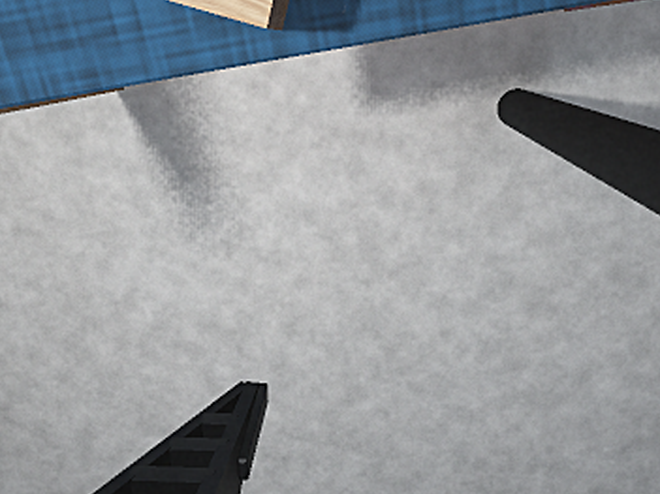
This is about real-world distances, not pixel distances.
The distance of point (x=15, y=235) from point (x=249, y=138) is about 0.66 metres.
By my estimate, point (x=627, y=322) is 1.37 metres from the camera.
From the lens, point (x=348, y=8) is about 0.28 metres away.
